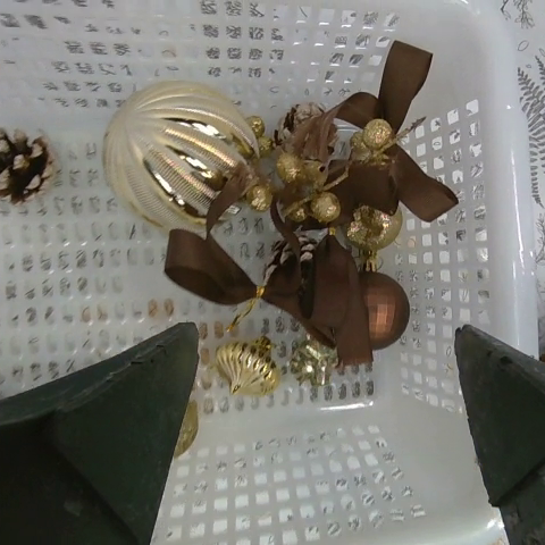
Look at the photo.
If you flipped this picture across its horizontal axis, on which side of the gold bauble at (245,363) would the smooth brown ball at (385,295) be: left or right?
Right.
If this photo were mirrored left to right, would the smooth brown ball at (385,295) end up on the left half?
Yes.
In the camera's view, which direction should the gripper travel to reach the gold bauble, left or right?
Left.
